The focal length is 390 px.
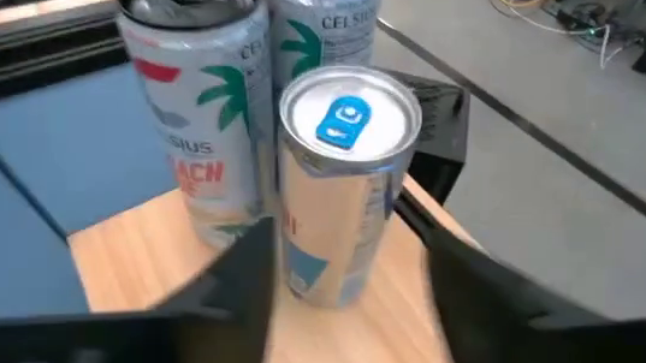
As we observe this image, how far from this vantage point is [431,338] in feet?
0.737

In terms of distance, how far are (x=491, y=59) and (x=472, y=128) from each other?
1.836ft

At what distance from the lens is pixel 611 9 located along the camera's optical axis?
89.15 inches

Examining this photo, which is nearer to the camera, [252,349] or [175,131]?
[252,349]

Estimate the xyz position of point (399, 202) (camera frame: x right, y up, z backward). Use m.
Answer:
(0.063, -0.017, -0.317)

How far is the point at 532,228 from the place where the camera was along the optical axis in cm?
132.5

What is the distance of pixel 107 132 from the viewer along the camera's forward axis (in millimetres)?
369

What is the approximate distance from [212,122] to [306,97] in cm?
4.2

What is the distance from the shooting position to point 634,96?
1.839 metres

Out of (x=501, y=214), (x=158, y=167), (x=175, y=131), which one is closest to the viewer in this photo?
(x=175, y=131)

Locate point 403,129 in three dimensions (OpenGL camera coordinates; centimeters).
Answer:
(3.0, 1.9, -14.3)

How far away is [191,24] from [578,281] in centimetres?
140.6

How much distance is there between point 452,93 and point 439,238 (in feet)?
2.716

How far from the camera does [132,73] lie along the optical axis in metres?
0.428

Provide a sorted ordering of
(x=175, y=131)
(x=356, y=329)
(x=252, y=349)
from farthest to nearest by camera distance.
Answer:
(x=356, y=329) → (x=175, y=131) → (x=252, y=349)

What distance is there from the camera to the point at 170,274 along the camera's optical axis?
0.785ft

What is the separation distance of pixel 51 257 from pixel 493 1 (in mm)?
2686

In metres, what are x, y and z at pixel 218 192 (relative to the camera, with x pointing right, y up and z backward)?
(-0.054, -0.006, -0.199)

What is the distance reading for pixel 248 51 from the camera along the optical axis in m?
0.146

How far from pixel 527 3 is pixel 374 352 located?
2.719m

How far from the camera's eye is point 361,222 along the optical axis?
0.516 ft

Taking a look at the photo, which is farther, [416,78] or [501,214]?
[501,214]

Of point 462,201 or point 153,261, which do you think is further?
point 462,201
